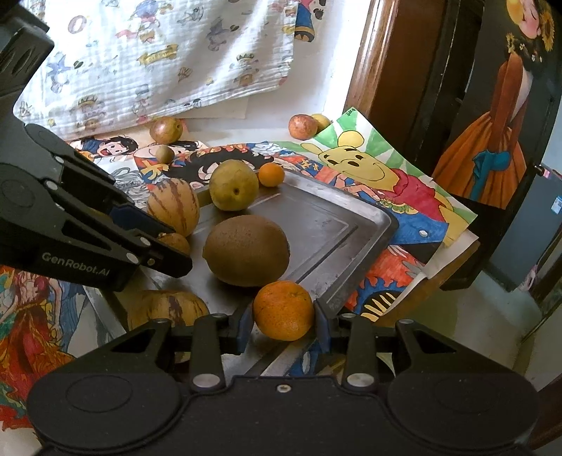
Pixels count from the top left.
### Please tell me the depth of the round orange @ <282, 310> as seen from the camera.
129 millimeters

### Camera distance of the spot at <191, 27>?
319 millimeters

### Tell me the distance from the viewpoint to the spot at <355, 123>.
550 millimeters

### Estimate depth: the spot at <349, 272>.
213 millimeters

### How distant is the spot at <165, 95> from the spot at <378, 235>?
428 millimeters

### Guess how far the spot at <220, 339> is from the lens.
92 millimeters

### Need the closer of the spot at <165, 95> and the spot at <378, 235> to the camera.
the spot at <378, 235>

